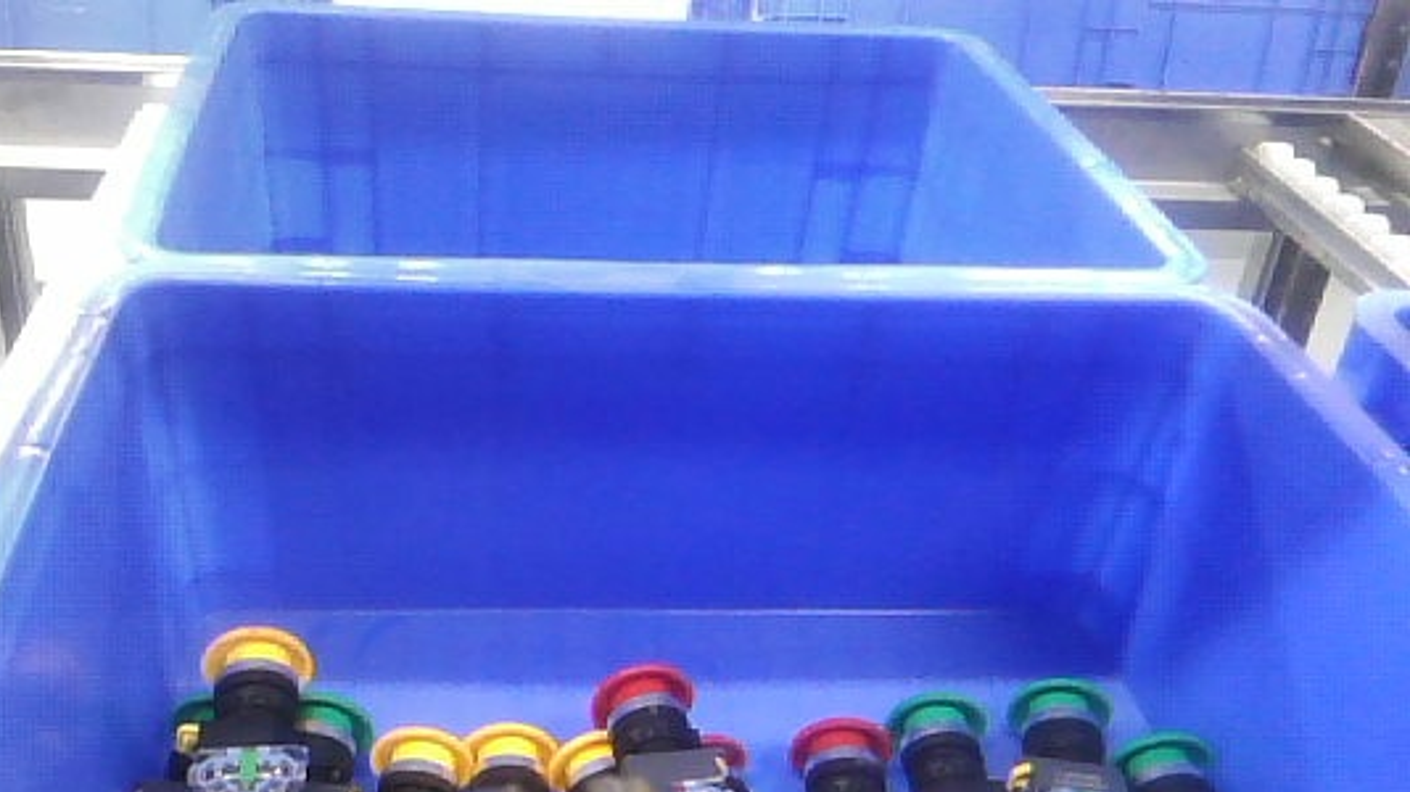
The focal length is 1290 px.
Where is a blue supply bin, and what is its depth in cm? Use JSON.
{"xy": [334, 133], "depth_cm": 75.6}
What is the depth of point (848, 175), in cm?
78.4
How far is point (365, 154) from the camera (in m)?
0.764
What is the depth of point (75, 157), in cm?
107.9
